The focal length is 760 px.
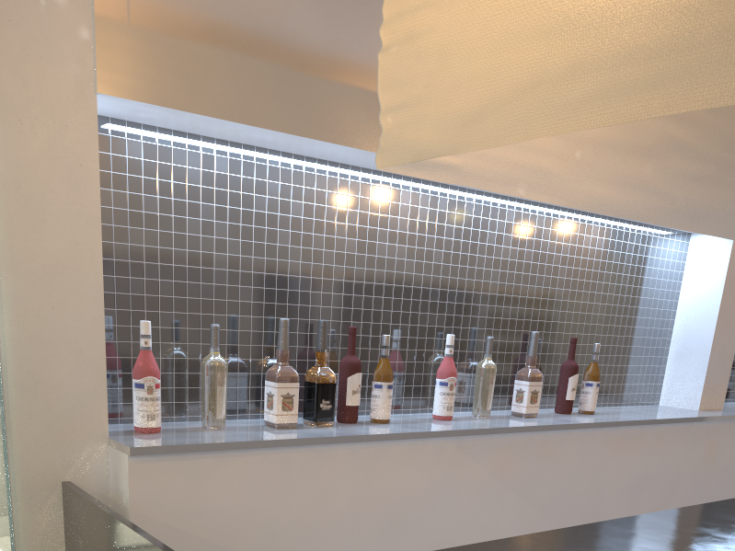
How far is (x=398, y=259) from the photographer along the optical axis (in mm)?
1682

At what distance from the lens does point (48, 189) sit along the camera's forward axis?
3.73 feet

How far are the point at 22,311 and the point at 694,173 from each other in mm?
893

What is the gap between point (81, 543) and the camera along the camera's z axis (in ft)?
3.43

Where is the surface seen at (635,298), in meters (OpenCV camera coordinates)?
(0.72, 0.07, 2.19)

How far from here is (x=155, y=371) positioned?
1.23 m

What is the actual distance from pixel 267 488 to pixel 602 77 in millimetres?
881

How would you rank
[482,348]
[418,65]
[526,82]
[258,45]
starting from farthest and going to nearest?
[482,348]
[258,45]
[418,65]
[526,82]

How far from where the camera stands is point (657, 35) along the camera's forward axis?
532 mm

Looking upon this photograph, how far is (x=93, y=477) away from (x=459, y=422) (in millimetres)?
780

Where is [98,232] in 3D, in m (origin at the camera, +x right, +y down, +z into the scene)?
(-0.39, -0.06, 1.17)

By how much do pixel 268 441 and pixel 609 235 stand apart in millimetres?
1212

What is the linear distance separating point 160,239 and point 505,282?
846mm

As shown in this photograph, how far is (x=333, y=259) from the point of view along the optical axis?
1.58m

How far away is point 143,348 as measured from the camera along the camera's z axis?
4.06ft

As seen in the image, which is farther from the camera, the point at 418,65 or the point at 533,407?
the point at 533,407

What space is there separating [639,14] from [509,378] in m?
1.42

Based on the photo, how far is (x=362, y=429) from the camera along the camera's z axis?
1426 mm

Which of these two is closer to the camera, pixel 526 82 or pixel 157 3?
pixel 526 82

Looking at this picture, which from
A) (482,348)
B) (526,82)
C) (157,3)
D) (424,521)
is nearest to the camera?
(526,82)

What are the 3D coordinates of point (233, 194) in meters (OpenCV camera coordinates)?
(-0.24, -0.13, 1.45)

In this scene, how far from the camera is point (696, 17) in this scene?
0.51 metres

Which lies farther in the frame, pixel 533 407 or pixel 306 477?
pixel 533 407
